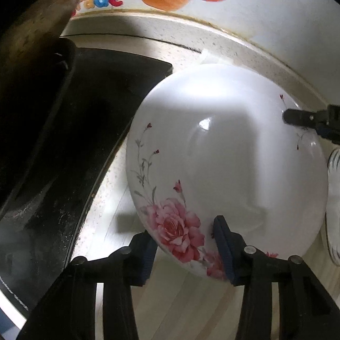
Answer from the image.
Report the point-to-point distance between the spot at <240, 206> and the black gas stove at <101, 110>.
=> Looks like 0.171 metres.
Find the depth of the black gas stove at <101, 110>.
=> Close to 0.149 metres.
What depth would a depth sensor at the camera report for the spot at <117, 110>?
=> Roughly 0.152 metres from the viewpoint.
